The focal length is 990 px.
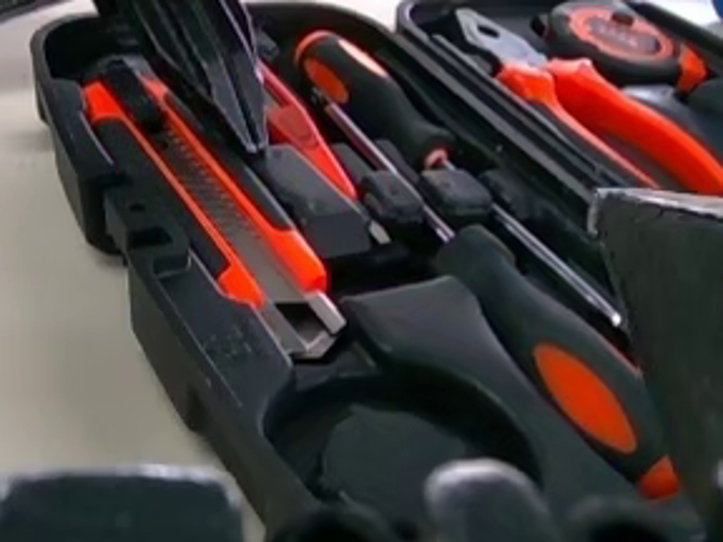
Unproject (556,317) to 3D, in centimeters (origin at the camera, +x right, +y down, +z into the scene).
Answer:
(4.7, 1.0, 25.1)

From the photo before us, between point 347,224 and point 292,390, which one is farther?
point 347,224

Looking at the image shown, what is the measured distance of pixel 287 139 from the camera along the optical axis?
0.299 metres

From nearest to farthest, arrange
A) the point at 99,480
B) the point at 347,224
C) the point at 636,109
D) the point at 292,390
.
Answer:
the point at 99,480, the point at 292,390, the point at 347,224, the point at 636,109

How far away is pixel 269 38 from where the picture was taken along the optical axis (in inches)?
13.67

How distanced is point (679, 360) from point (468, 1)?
328 mm

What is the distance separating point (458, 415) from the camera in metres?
0.229

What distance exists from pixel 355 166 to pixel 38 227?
0.310 feet

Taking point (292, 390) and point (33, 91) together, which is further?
point (33, 91)

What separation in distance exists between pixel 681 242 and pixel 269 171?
197 mm

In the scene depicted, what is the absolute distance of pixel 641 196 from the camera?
0.328 feet

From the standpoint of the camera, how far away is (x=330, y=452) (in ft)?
0.686

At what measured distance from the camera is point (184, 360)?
21.5cm

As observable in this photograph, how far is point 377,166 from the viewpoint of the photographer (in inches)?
11.95

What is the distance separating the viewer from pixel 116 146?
0.892 feet

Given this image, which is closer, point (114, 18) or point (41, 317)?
point (41, 317)

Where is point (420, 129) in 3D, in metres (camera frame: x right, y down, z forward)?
(0.018, -0.046, 0.316)

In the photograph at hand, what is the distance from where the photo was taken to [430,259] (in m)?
0.275

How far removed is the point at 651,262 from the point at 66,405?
0.152 meters

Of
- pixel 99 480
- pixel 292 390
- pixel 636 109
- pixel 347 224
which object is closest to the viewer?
pixel 99 480

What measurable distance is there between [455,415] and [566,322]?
40 millimetres

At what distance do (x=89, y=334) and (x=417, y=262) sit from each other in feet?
0.298

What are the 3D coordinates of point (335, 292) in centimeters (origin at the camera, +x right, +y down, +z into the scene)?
(-0.7, 0.5, 25.4)
